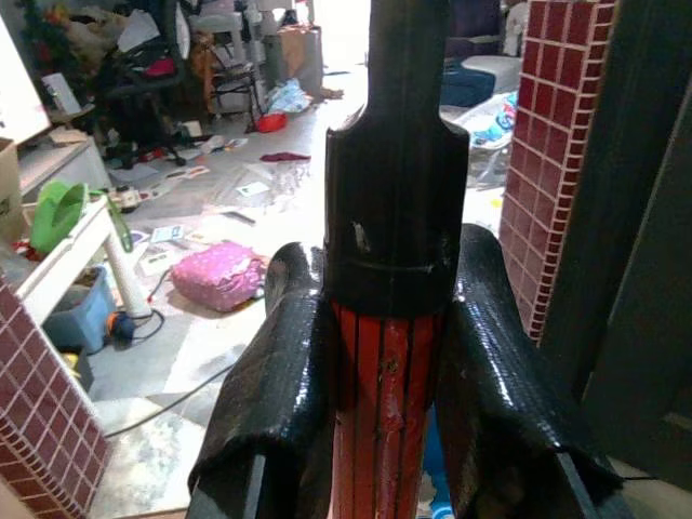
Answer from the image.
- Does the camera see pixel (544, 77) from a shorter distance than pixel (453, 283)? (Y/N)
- N
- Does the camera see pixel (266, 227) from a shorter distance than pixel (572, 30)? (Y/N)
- N
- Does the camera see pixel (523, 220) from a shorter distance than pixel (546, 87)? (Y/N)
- N
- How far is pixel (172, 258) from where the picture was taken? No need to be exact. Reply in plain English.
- It's about 1.61 meters away.
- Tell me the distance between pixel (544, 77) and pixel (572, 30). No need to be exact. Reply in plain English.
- 0.08 meters or so.
